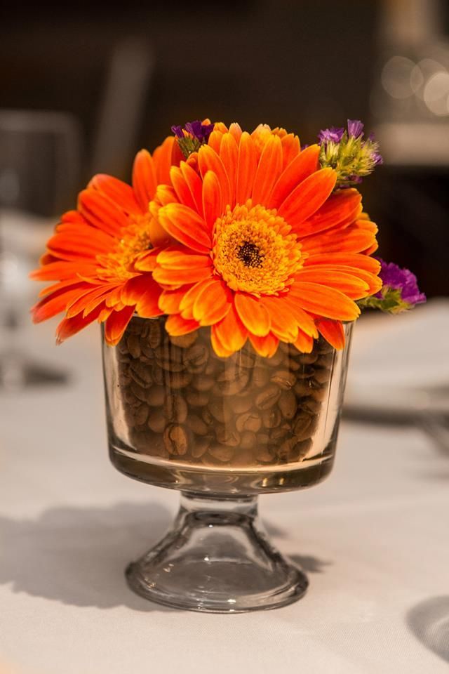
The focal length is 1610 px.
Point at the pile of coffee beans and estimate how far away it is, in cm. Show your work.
Pixel: (219, 399)
Edges: (120, 384), (320, 411)
Size in pixels = √((320 - 120)² + (411 - 384)²) = 202 px
Physical size ≈ 7.9 cm
Depth = focal length × physical size / size in pixels = 1610 × 7.9 / 202 = 63.0 cm
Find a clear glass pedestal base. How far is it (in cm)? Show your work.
Pixel: (216, 561)
Edges: (130, 564), (304, 575)
Size in pixels = √((304 - 130)² + (575 - 564)²) = 174 px
Physical size ≈ 7.3 cm
Depth = focal length × physical size / size in pixels = 1610 × 7.3 / 174 = 67.5 cm
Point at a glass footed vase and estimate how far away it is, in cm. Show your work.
Pixel: (219, 455)
Edges: (208, 328), (223, 611)
Size in pixels = √((223 - 208)² + (611 - 328)²) = 283 px
Physical size ≈ 11.3 cm
Depth = focal length × physical size / size in pixels = 1610 × 11.3 / 283 = 64.3 cm
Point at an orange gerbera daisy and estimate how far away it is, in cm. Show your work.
Pixel: (260, 244)
Edges: (172, 168), (351, 320)
Size in pixels = √((351 - 172)² + (320 - 168)²) = 235 px
Physical size ≈ 9.1 cm
Depth = focal length × physical size / size in pixels = 1610 × 9.1 / 235 = 62.3 cm
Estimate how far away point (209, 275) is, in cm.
61.5
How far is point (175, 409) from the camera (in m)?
0.63
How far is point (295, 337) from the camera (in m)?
0.61
